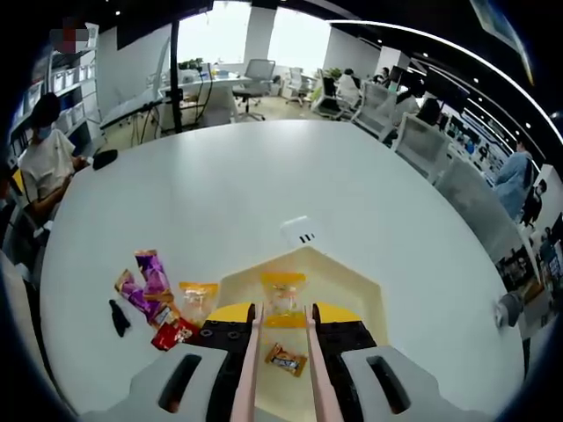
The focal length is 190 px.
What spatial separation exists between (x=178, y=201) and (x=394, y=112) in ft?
6.181

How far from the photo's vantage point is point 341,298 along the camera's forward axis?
21.6cm

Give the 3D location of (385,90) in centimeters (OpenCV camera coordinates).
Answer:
(95.3, -120.0, 126.7)

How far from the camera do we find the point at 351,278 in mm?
217

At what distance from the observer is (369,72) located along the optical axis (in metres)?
4.065

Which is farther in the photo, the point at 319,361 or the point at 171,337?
the point at 171,337

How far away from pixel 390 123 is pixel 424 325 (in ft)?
5.941

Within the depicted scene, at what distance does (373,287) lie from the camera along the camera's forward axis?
206 millimetres

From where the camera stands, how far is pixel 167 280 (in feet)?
0.652

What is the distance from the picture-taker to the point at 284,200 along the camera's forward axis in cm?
33.8

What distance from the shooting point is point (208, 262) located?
0.233m

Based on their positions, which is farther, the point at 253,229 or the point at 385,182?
the point at 385,182

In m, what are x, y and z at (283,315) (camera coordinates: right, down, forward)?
(-0.001, 0.107, 0.184)

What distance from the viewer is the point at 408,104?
1280 mm

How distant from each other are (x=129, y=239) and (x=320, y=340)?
313 mm

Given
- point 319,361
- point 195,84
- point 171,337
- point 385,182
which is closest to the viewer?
point 319,361

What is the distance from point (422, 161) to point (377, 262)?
1.445m

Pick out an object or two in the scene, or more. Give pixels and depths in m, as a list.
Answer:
- cream container (355, 283): 0.215 m
- yellow packet (198, 299): 0.183 m
- white card (303, 236): 0.289 m
- orange-brown packet (285, 358): 0.156 m
